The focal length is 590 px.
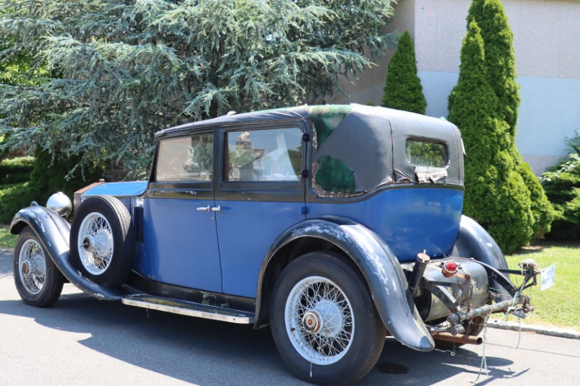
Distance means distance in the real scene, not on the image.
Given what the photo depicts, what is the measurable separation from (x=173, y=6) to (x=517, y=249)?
7561 mm

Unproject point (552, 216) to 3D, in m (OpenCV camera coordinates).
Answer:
(4.60, 0.40, 10.44)

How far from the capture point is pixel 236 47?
412 inches

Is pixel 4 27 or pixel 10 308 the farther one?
pixel 4 27

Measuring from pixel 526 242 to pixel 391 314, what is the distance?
22.7 ft

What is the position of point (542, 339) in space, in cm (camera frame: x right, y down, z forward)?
(245, 143, 579)

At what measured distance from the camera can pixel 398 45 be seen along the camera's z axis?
11.5 m

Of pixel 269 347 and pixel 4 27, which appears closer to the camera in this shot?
pixel 269 347

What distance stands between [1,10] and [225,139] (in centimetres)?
1214

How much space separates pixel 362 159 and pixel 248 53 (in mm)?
6537

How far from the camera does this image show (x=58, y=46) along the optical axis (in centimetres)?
1097

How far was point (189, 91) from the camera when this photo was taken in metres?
11.3

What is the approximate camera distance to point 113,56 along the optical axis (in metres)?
11.1

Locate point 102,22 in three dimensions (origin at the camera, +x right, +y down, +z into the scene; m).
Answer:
(-3.72, -3.41, 11.53)

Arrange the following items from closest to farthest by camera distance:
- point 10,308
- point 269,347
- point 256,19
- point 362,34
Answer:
point 269,347 → point 10,308 → point 256,19 → point 362,34

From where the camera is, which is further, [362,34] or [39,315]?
[362,34]

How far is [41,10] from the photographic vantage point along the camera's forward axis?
12685mm

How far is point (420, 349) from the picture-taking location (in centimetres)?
389

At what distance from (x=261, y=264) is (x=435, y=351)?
1838 millimetres

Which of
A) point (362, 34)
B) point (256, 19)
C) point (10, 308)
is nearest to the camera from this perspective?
point (10, 308)

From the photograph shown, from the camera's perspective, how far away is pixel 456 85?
10824 millimetres

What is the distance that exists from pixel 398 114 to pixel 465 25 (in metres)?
8.16

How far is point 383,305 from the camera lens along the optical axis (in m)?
3.95
